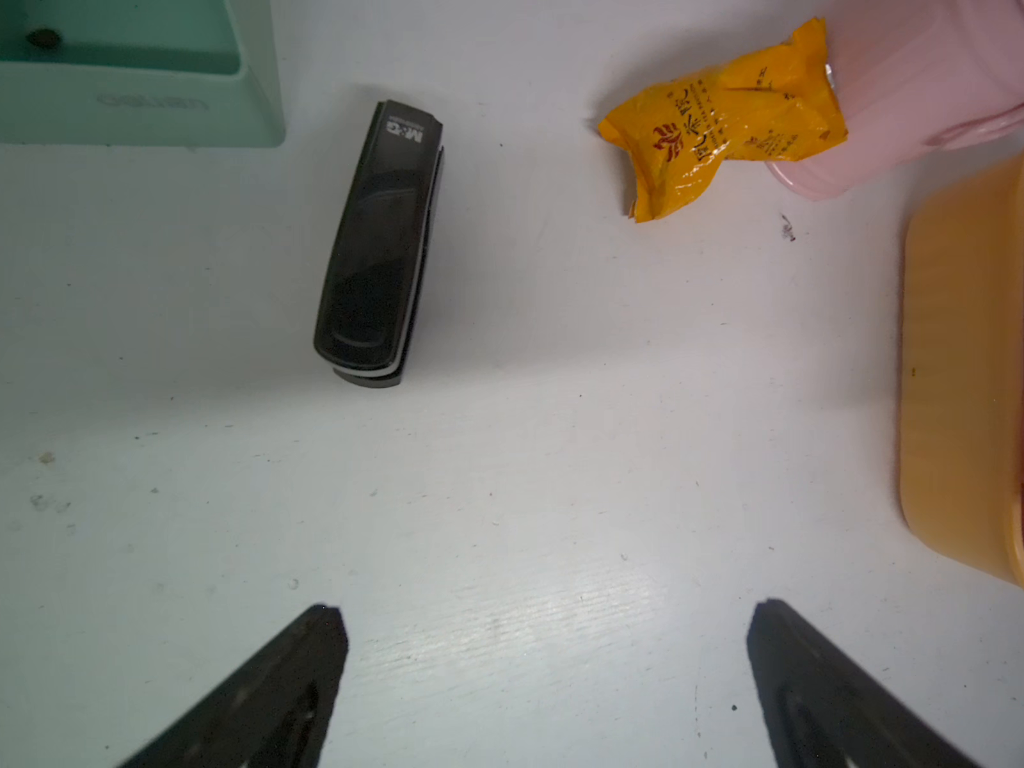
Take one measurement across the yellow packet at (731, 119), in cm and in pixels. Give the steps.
Actual size ≈ 9.7 cm
Edge pixels: (632, 160), (828, 80)
Size in pixels = √((828 - 632)² + (160 - 80)²) = 212 px
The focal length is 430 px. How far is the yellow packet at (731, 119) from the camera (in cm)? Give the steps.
Depth = focal length · actual size / size in pixels = 430 · 9.7 / 212 = 19.7 cm
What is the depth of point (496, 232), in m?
0.21
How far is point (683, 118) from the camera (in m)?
0.20
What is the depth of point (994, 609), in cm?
30.5
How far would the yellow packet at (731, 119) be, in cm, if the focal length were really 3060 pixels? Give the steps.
Depth = focal length · actual size / size in pixels = 3060 · 9.7 / 212 = 140.0 cm
